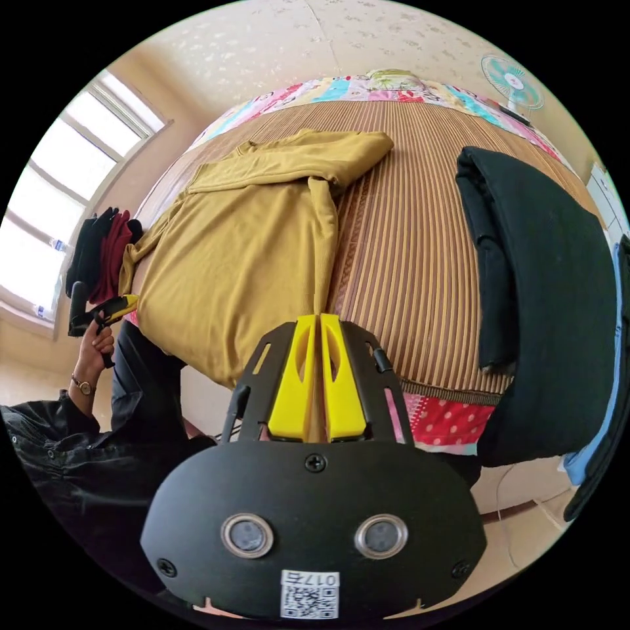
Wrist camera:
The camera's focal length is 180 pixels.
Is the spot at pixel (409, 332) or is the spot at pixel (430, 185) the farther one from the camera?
spot at pixel (430, 185)

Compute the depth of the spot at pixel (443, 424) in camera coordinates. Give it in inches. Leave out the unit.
8.0

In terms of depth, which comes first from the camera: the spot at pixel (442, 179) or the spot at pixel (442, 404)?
spot at pixel (442, 404)

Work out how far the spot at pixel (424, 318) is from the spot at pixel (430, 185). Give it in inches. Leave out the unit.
11.5

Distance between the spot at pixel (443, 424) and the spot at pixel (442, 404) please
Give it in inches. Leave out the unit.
1.3

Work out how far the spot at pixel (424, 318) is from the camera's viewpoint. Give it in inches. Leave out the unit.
9.1

